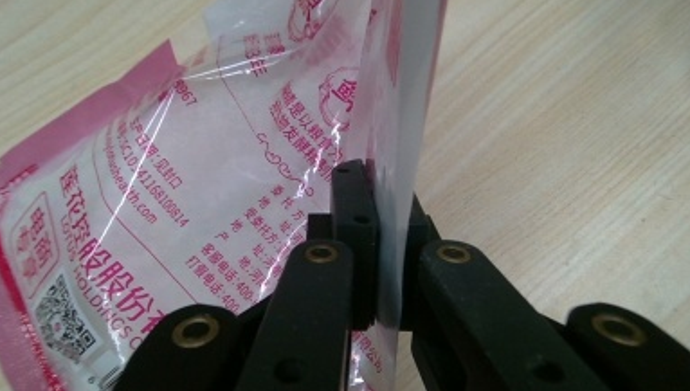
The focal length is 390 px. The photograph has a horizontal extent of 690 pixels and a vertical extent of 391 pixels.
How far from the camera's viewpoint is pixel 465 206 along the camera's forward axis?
0.145 metres

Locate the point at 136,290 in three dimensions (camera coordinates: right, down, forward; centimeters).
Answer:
(-7.4, 3.4, 13.7)

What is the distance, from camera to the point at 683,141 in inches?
5.97

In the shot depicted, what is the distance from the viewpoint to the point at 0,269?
13.9 centimetres

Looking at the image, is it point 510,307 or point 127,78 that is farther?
point 127,78

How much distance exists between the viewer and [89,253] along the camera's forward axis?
141 mm

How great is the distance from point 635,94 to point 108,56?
8.53 inches

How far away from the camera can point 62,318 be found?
0.134 meters

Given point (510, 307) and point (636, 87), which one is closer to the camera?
point (510, 307)

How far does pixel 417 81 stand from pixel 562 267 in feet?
0.351

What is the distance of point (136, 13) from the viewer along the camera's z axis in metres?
0.168

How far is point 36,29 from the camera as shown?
166 mm

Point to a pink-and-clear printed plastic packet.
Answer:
(182, 186)

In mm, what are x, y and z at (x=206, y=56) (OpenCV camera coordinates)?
(-58, -58, 162)

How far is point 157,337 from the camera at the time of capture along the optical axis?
0.057 metres

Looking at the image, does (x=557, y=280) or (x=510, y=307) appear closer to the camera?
(x=510, y=307)

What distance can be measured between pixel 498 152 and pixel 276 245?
9.1 centimetres
